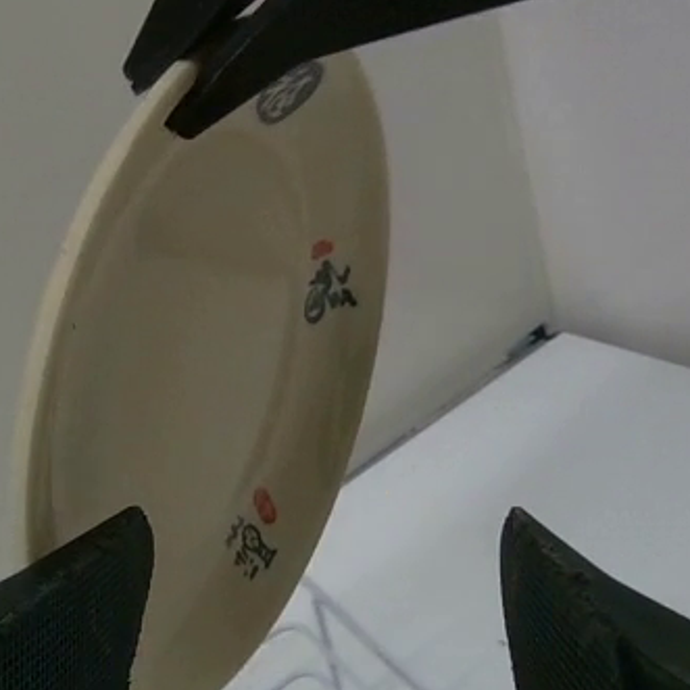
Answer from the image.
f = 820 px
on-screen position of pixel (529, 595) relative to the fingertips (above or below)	Below
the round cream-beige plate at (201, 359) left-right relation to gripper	Left
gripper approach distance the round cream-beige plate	1.8 inches
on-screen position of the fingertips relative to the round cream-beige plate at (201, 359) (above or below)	Below
